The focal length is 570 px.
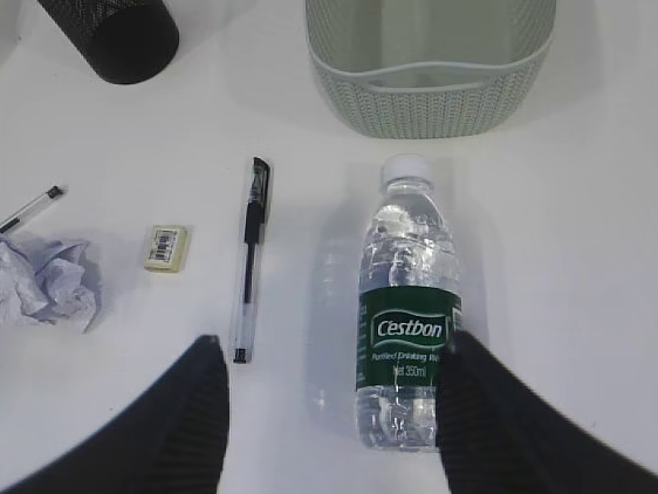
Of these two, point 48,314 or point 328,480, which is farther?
point 48,314

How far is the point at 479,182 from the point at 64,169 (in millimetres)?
319

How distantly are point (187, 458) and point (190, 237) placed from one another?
1.103ft

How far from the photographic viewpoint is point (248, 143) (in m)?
0.44

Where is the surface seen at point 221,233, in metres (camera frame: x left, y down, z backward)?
(0.077, -0.010, -0.414)

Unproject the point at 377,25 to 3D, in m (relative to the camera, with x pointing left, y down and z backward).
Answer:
(-0.039, -0.179, -0.459)

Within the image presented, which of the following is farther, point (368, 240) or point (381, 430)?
point (368, 240)

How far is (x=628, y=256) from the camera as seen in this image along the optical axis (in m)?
0.36

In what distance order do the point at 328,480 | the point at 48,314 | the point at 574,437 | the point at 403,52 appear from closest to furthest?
the point at 574,437
the point at 328,480
the point at 48,314
the point at 403,52

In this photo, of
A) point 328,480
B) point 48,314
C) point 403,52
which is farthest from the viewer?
point 403,52

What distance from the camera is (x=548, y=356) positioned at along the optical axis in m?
0.35

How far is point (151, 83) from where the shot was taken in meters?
0.48

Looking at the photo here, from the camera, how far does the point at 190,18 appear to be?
0.50 metres

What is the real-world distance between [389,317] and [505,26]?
0.859 feet

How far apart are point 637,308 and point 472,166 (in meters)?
0.14

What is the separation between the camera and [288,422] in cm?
35.8

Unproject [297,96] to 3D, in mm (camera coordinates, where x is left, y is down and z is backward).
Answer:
(24, -118, -448)

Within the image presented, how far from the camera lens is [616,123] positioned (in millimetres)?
396

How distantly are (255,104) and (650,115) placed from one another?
0.937 ft

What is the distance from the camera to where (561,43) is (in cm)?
42.8

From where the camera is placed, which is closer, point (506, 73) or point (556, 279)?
point (506, 73)

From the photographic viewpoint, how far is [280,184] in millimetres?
421

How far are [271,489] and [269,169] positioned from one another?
8.52 inches
